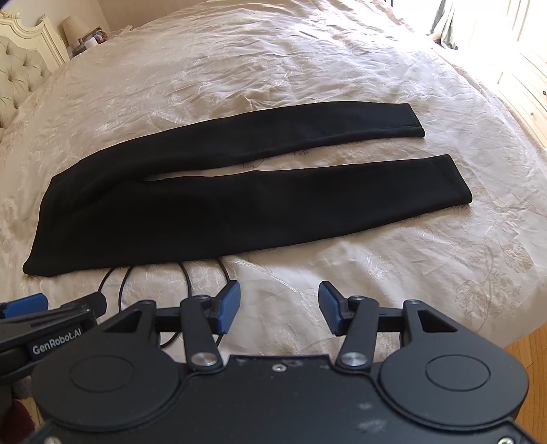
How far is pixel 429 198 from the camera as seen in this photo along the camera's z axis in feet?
1.062

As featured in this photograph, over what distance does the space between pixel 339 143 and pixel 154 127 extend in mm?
394

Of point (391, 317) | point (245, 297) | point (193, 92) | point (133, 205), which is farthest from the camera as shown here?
point (193, 92)

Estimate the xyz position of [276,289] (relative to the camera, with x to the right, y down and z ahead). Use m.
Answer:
(-0.005, 0.075, 0.288)

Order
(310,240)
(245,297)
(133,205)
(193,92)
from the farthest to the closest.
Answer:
1. (193,92)
2. (133,205)
3. (310,240)
4. (245,297)

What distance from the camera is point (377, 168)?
0.365m

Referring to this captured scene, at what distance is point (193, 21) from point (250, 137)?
1.019m

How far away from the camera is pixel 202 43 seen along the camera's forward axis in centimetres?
70.6

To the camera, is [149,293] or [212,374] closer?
[212,374]

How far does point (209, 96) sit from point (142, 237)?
34.9 cm

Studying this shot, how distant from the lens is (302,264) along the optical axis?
1.043ft

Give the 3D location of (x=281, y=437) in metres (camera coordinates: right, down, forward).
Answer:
(0.000, 0.039, 0.034)

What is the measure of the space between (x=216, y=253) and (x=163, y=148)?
0.253 metres

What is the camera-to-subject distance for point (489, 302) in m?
0.229

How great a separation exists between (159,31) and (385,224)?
135.8cm

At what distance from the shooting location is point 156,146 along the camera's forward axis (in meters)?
0.441

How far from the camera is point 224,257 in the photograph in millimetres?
330

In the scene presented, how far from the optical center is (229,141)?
42.6 cm

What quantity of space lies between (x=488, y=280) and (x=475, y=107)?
0.441 metres

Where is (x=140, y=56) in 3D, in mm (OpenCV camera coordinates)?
(-579, -691, 757)

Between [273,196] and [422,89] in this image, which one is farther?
[422,89]

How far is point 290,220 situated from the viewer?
34.4cm

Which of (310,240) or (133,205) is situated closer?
(310,240)
